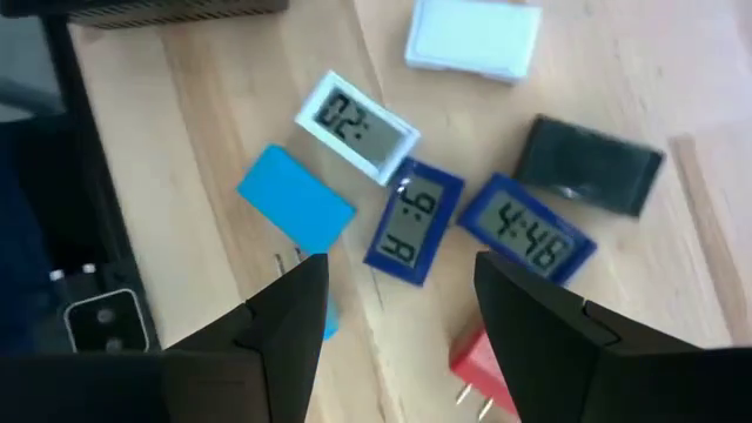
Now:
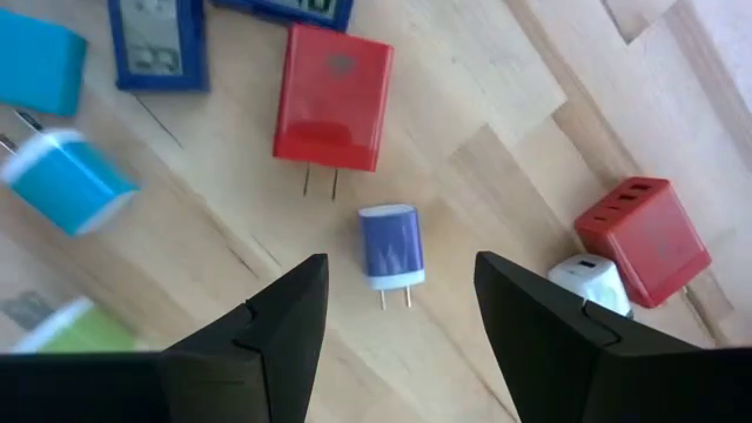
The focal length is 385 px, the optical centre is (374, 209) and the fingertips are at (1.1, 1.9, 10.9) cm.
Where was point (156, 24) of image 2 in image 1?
[411, 226]
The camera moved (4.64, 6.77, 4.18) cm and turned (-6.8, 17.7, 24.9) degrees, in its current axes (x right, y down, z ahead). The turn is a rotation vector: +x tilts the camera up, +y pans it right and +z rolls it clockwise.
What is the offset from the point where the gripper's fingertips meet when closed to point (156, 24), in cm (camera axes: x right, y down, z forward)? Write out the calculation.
Match in image 1: (411, 226)
Lens distortion: small
With the camera's turn undone = (411, 226) rotated by (6.8, -17.7, -24.9) degrees = (288, 190)
Shift in y = 190 - 24 = 166 px
Pixels from centre = 190 - 209 = -19 px
Depth = (focal length * move down - pixels from centre * move ahead) / shift = (385 * 6.77 - (-19) * 4.18) / 166 = (2606.45 - (-79.42)) / 166 = 2685.87 / 166 = 16.2 cm
Right of the camera: about -9.3 cm
Down from the camera: about -7.9 cm
Offset = (right, down, depth) - fingertips = (-9.3, -7.9, 16.2) - (1.1, 1.9, 10.9) = (-10.4, -9.8, 5.3) cm
Between the fingers? no
